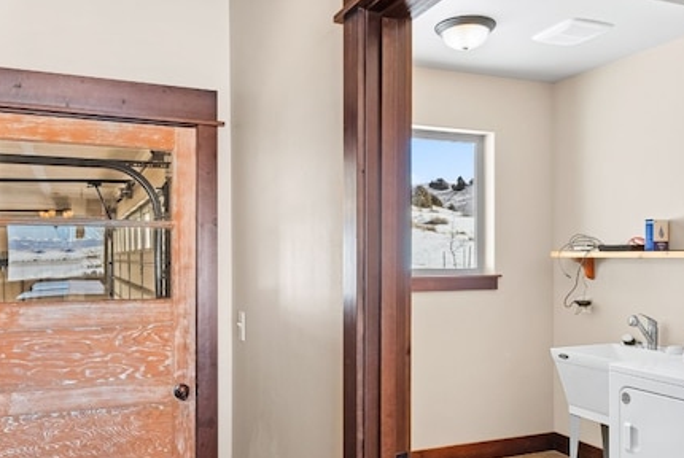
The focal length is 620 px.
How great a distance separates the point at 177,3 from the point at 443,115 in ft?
6.54

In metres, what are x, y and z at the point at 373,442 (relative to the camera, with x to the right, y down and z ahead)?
(0.08, 0.52, 1.47)

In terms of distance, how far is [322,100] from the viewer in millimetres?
1795

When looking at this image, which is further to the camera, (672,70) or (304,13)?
(672,70)

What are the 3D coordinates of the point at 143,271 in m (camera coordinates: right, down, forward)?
(-0.86, 0.18, 2.64)

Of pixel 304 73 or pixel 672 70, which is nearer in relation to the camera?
pixel 304 73

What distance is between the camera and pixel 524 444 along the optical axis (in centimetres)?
428

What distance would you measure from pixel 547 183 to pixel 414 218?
1064mm

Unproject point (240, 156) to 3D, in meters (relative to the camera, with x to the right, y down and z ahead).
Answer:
(-0.43, -0.30, 2.63)

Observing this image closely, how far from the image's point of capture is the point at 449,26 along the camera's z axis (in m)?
3.21

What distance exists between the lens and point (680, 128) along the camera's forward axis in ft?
10.6

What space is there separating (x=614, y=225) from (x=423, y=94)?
1450mm

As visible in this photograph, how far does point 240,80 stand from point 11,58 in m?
0.90

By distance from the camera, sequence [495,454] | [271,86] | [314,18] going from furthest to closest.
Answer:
[495,454] > [271,86] > [314,18]

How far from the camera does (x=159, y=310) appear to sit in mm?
2637

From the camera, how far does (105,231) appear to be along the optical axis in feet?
8.49

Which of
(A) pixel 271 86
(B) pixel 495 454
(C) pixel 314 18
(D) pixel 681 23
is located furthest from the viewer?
(B) pixel 495 454

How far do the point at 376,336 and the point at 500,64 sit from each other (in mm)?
2994

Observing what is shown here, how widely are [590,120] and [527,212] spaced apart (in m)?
0.72

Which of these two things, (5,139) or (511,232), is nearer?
(5,139)

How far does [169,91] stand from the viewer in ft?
8.81

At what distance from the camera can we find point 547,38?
11.4 feet

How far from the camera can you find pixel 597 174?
4.03 meters
